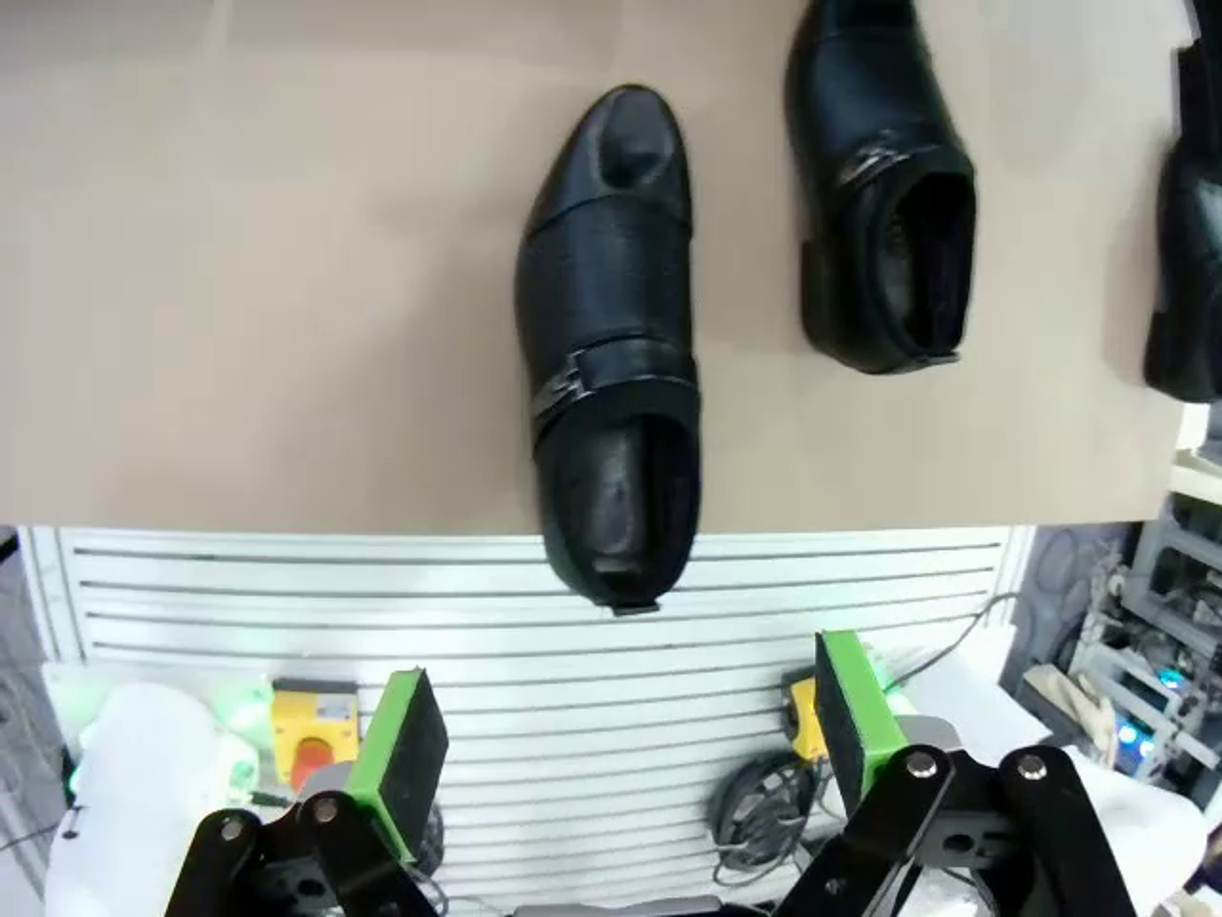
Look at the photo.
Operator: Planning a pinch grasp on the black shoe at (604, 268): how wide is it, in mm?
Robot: 86 mm
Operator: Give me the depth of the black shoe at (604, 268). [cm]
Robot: 31.9 cm
